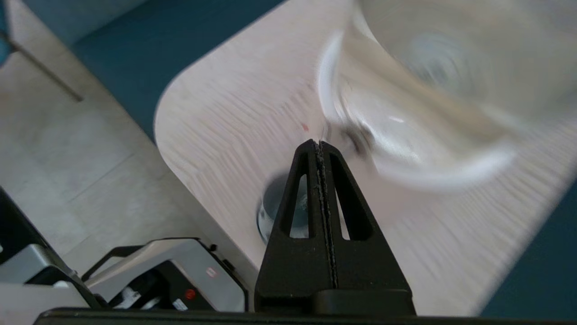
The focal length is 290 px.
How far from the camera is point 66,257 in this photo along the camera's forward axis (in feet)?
4.016

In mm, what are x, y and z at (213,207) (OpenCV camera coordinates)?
(-122, 71, 478)

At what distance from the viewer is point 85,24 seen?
0.942m

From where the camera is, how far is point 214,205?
18.88 inches

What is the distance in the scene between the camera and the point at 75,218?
1.282m

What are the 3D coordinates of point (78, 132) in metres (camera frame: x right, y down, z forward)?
(-1.033, -0.160, 1.426)

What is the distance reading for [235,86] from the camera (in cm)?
56.1

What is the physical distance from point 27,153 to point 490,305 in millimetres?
1857

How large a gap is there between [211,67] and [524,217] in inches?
24.74

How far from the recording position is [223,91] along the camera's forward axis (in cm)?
55.6

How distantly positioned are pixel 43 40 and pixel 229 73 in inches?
67.12

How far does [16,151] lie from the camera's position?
4.592 feet

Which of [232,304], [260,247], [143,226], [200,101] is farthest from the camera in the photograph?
[143,226]

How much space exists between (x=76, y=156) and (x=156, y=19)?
0.821m

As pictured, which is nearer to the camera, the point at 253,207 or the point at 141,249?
the point at 253,207

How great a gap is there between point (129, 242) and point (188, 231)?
0.263 m

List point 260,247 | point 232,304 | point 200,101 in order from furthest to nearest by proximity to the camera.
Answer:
point 232,304 > point 200,101 > point 260,247

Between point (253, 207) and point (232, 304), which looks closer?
point (253, 207)

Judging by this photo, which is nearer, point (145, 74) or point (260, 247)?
point (260, 247)

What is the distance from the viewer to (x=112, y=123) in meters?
1.431

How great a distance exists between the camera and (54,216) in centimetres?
128.7

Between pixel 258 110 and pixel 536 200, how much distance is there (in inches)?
20.36

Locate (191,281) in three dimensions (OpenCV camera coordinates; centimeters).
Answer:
(-31.2, 38.0, 93.7)
